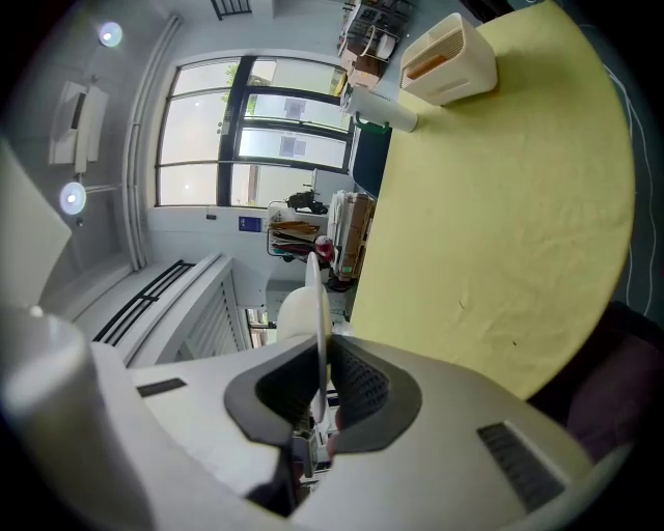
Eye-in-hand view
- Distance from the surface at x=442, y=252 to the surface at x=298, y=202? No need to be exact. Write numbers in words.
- two hundred fifty-five centimetres
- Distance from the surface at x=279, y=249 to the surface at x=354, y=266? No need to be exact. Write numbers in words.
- one hundred forty centimetres
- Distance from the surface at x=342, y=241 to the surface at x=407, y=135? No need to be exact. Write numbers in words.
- one hundred seventy-eight centimetres
